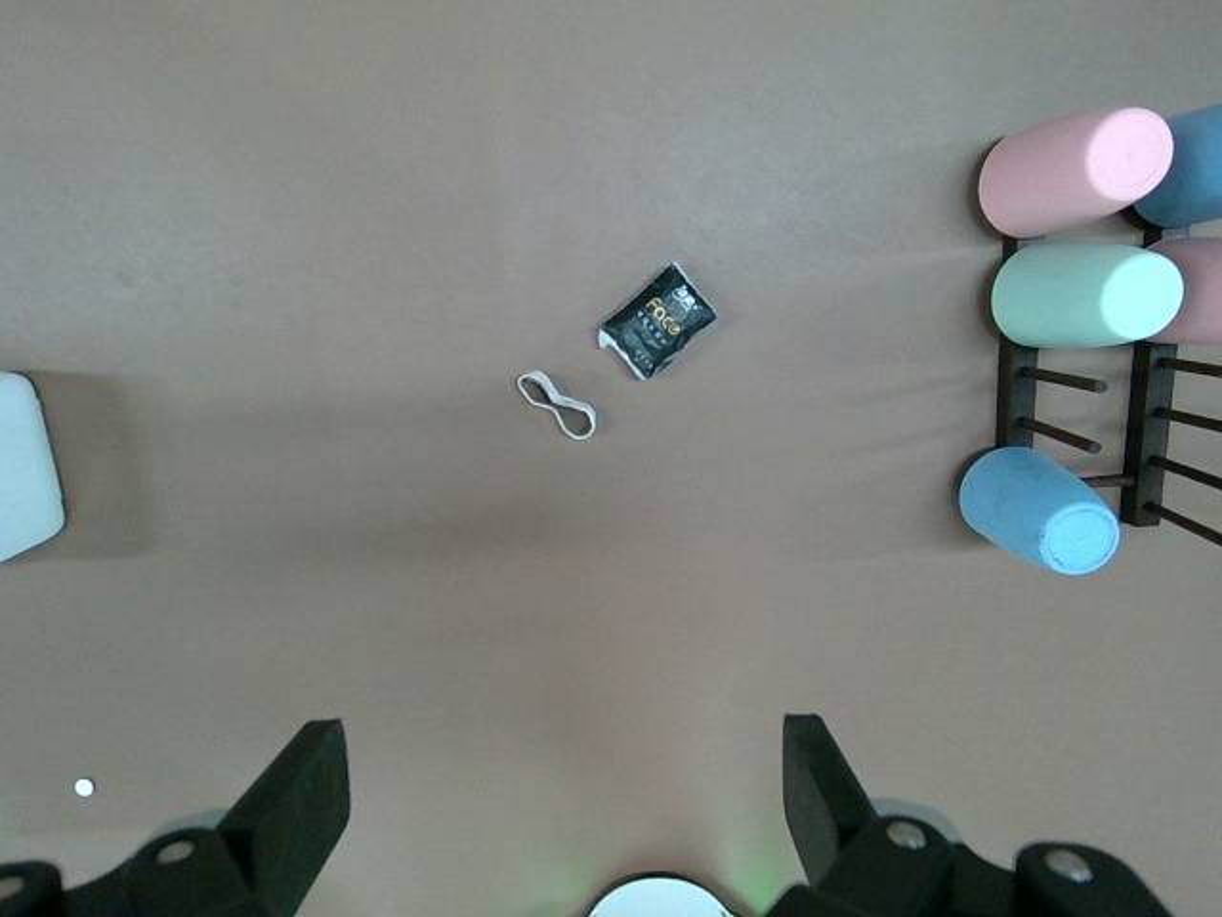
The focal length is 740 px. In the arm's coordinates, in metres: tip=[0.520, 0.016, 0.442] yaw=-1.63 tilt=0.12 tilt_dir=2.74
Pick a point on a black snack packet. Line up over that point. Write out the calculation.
Black snack packet: at (663, 316)
Spot straight below the gripper: (618, 411)
Gap right in the image ≈ 0.036 m
Gap up in the image ≈ 0.075 m
Image right, in the arm's axes = (cos(yaw), sin(yaw)) = (cos(-1.63), sin(-1.63)) = (-0.059, -0.998)
Image up, in the arm's axes = (-sin(yaw), cos(yaw)) = (0.998, -0.059)
Move = gap right × image right + gap up × image up = 0.036 × (-0.059, -0.998) + 0.075 × (0.998, -0.059) = (0.073, -0.040) m
Target = tip + move = (0.520, 0.016) + (0.073, -0.040) = (0.593, -0.024) m
Length of the move = √(0.073² + (-0.040)²) = 0.083 m
Already lined up (within 0.02 m)? 0.083 ≥ 0.02, so no
